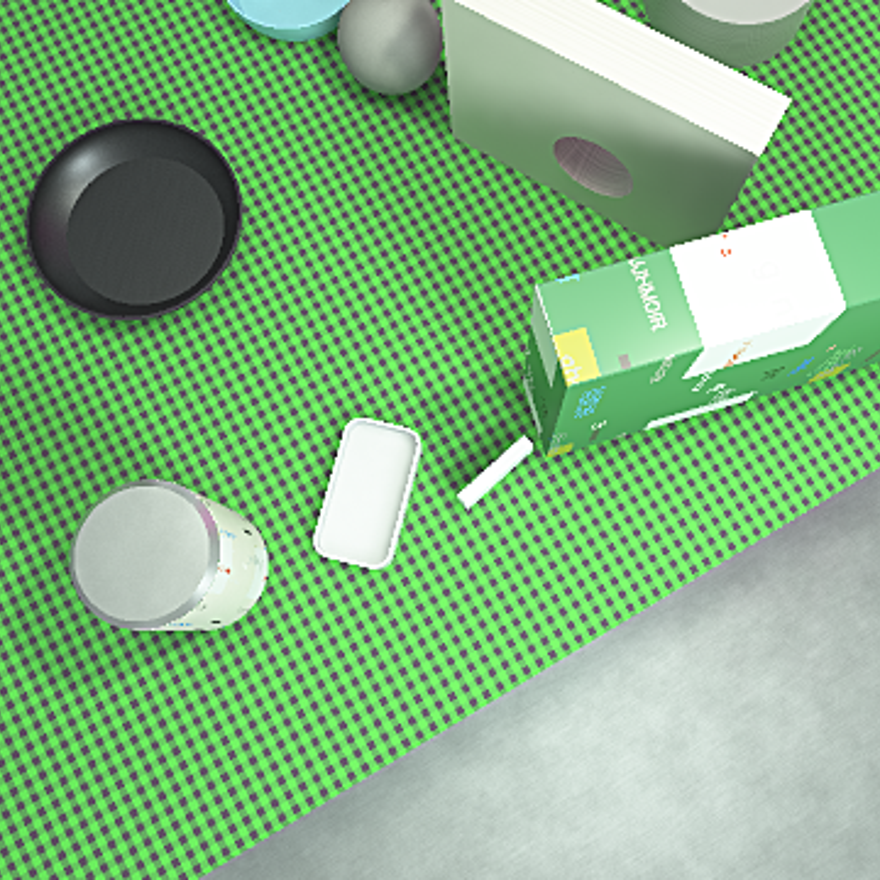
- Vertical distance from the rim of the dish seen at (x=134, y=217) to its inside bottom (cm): 1.9
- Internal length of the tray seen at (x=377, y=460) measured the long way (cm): 8.3
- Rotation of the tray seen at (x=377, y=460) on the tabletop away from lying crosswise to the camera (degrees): 75
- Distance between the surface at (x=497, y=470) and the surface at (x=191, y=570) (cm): 18.5
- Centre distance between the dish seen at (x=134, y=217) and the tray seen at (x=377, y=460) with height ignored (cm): 22.5
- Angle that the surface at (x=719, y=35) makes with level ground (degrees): 90
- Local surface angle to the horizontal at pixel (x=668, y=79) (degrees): 0
